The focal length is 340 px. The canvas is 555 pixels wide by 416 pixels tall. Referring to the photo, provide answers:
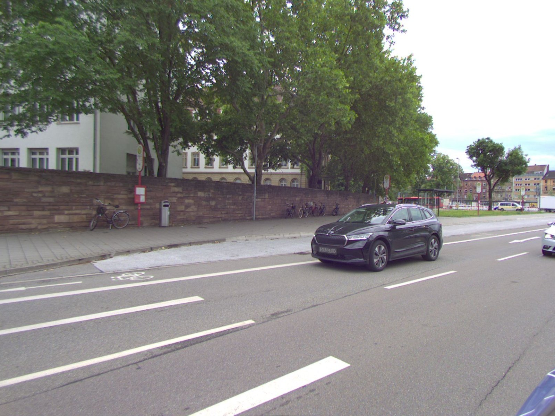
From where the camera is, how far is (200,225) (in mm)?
16687

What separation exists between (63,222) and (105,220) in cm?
154

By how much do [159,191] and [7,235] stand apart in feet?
19.9

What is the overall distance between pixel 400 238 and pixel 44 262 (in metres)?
8.48

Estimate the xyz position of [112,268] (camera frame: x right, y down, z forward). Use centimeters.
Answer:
(-387, 137, 818)

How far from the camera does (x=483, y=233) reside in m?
19.6

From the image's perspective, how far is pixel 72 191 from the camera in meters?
13.5

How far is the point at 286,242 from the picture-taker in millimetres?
13597

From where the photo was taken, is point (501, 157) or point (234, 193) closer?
point (234, 193)

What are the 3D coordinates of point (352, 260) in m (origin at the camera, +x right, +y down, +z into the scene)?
(1.76, 1.17, 8.03)

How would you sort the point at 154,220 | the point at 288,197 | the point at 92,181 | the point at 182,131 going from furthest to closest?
the point at 288,197
the point at 182,131
the point at 154,220
the point at 92,181

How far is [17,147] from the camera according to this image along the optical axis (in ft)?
75.4

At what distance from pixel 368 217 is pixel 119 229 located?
992 centimetres

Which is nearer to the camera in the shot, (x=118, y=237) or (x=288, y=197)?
(x=118, y=237)

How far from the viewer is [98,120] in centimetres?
2159

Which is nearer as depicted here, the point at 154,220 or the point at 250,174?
the point at 154,220

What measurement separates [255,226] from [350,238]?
9595mm

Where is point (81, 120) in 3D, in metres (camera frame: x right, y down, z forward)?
(-12.37, -5.31, 21.85)

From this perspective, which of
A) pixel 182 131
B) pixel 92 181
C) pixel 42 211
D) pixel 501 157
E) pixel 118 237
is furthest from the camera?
pixel 501 157

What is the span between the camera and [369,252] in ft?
26.3

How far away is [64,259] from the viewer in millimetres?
8387

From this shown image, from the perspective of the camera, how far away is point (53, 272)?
7514 mm

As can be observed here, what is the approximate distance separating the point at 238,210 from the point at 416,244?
1279cm
